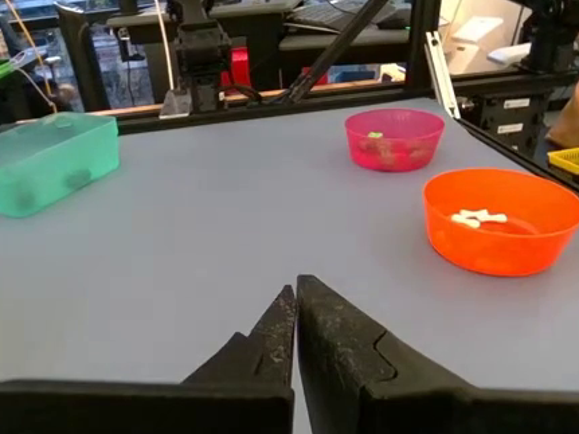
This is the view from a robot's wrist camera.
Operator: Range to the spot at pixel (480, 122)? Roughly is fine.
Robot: 81 centimetres
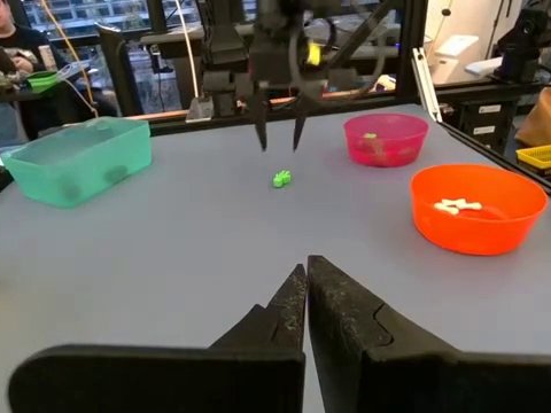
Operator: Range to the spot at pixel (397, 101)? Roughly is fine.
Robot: 76 centimetres
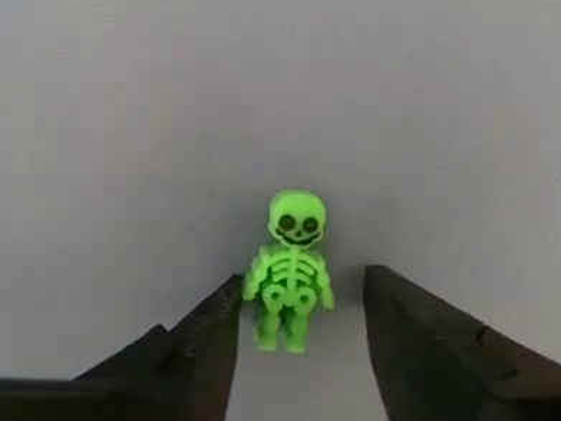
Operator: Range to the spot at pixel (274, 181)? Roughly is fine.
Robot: 10 centimetres
